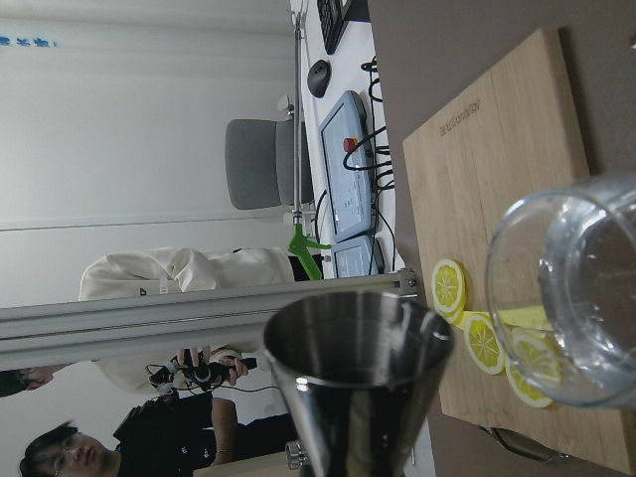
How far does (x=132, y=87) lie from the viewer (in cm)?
238.1

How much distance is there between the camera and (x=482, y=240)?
514 mm

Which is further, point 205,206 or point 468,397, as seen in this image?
point 205,206

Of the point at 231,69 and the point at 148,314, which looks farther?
the point at 231,69

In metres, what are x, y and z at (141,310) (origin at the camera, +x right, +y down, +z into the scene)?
(-0.196, 0.077, 0.511)

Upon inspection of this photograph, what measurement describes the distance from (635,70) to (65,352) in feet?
1.915

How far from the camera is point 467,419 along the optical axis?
1.726 feet

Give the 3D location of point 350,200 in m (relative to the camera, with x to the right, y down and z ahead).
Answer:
(0.076, -0.098, 1.109)

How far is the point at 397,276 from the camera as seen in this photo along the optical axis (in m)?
0.738

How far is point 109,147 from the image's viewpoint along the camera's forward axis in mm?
2321

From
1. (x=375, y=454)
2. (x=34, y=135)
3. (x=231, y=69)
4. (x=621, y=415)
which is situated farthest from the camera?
(x=231, y=69)

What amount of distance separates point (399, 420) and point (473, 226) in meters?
0.426

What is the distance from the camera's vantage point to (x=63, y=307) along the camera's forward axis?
0.489m

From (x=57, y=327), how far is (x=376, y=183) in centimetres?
71.7

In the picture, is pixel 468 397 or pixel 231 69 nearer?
pixel 468 397

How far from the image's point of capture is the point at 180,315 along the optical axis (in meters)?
0.521

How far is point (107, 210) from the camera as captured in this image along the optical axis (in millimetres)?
2282

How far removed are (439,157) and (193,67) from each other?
2164 mm

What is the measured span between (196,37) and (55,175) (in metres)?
0.960

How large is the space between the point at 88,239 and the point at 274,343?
233.4 centimetres

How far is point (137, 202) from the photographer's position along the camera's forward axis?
2.339 meters

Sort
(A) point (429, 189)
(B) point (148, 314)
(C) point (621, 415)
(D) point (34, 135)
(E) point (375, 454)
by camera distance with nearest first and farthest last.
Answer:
1. (E) point (375, 454)
2. (C) point (621, 415)
3. (B) point (148, 314)
4. (A) point (429, 189)
5. (D) point (34, 135)

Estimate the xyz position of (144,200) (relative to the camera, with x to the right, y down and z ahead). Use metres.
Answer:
(-0.885, -0.209, 2.352)
